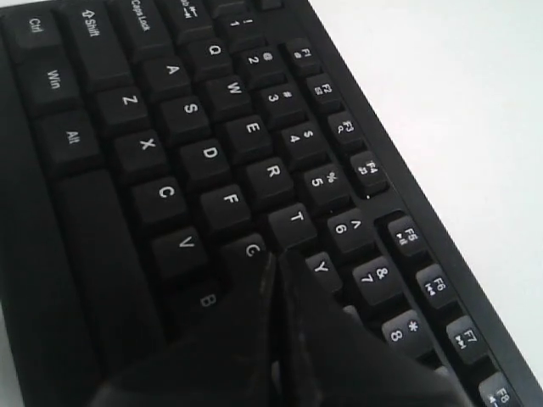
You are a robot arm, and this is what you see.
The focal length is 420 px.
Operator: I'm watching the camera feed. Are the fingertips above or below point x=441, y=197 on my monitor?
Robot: Below
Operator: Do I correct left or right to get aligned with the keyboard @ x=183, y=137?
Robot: Left
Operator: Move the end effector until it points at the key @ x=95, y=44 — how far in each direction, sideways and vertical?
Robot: Left: 65 millimetres, up: 69 millimetres
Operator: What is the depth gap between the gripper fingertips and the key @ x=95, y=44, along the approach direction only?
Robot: 63 millimetres
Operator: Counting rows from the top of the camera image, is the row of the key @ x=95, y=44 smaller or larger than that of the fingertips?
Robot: Smaller
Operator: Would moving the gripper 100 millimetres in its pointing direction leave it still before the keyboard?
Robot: No
